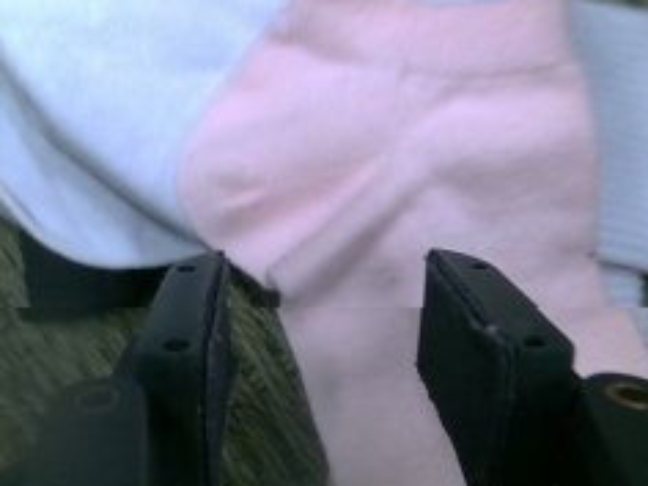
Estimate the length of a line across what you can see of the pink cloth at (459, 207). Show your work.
True span ≈ 7.9 cm
Edges: (280, 290), (595, 146)
Span in the image = √((595 - 280)² + (290 - 146)²) = 346 px
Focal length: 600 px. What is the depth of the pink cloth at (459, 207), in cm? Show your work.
Distance = focal length × true span / span in the image = 600 × 7.9 / 346 = 13.7 cm
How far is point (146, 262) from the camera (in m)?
0.157
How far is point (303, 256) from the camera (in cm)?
13.6
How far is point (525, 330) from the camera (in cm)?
7.4
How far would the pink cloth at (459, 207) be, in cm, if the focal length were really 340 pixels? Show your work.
Distance = focal length × true span / span in the image = 340 × 7.9 / 346 = 7.8 cm
